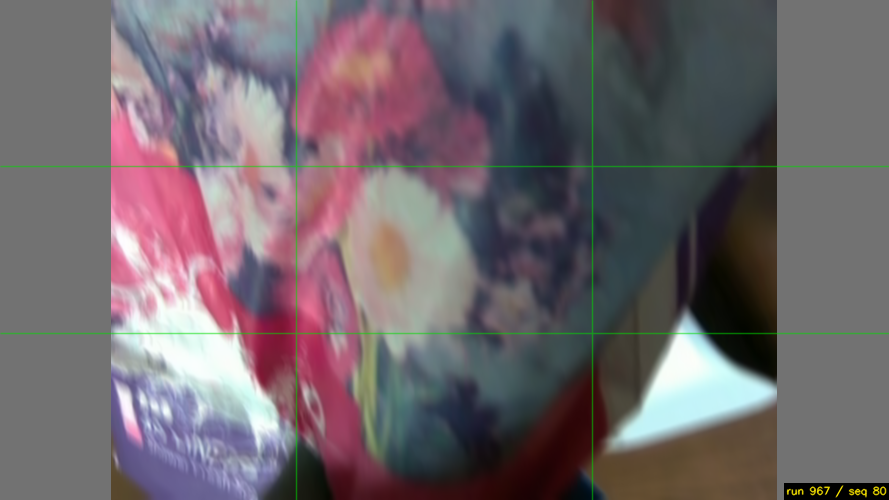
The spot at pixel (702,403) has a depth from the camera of 0.203 meters.
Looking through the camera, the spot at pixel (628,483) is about 0.245 meters away.
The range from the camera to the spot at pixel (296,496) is 0.058 meters.
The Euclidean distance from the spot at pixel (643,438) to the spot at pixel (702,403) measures 0.045 meters.
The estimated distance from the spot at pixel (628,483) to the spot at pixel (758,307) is 0.100 meters.
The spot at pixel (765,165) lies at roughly 0.225 meters from the camera.
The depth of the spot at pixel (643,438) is 0.238 meters.
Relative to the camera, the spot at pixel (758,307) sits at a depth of 0.217 meters.
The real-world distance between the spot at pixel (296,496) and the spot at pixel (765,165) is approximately 0.236 meters.
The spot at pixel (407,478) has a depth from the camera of 0.061 meters.
